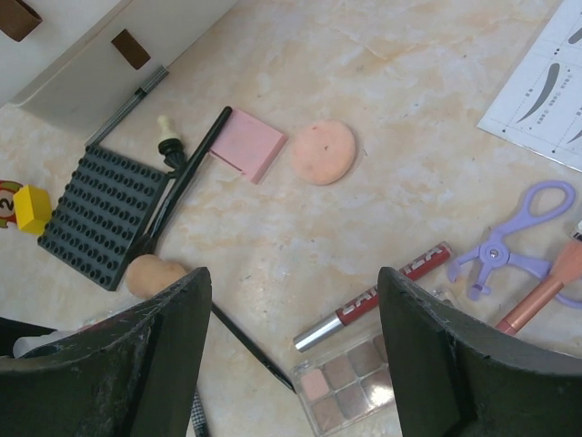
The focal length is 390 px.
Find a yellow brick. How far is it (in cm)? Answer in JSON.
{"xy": [30, 199], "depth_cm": 43.4}
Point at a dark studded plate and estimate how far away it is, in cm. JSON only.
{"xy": [107, 202], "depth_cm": 40.8}
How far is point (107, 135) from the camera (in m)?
0.454
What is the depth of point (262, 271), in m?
0.332
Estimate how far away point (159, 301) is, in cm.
10.6
